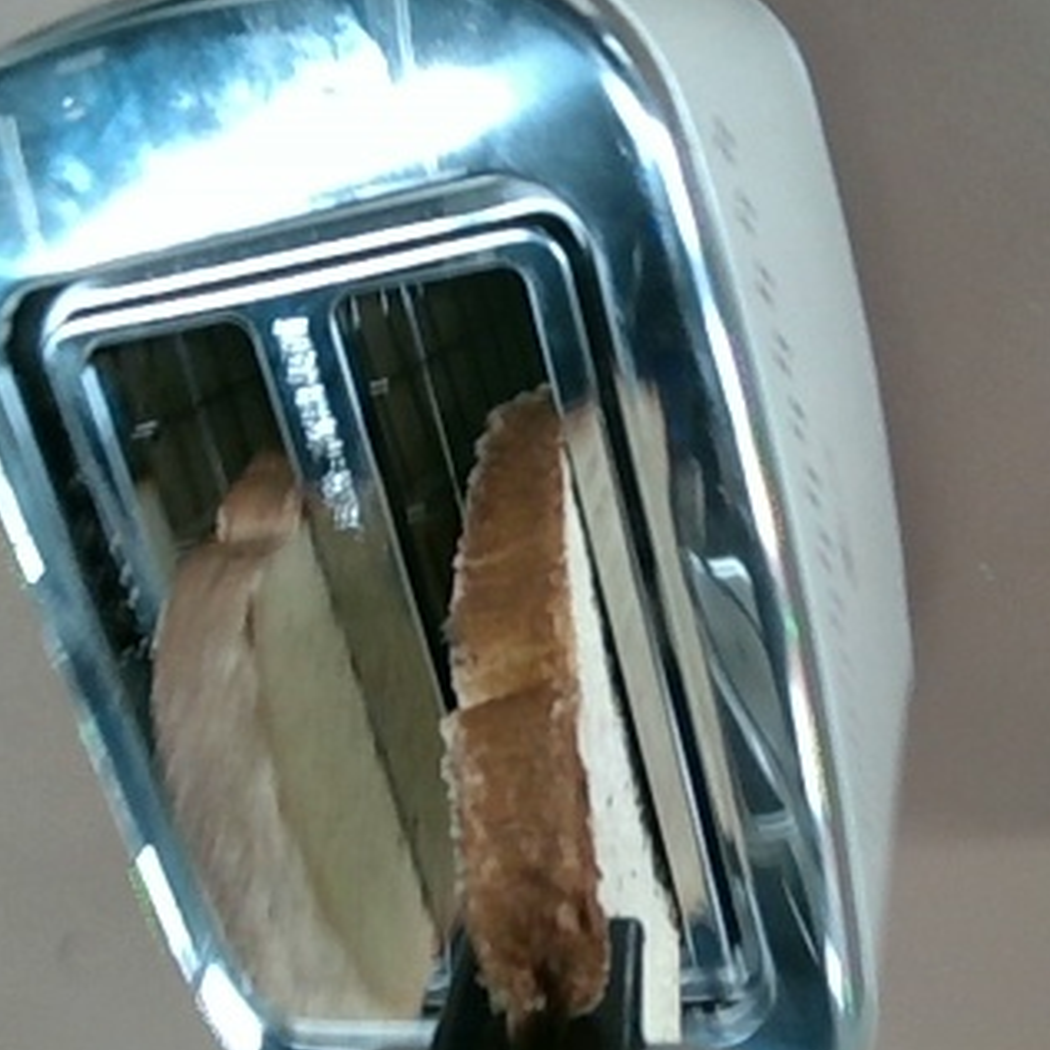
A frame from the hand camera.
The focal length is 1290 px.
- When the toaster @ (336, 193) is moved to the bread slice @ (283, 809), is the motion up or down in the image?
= down
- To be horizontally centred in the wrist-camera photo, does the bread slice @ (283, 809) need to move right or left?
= right
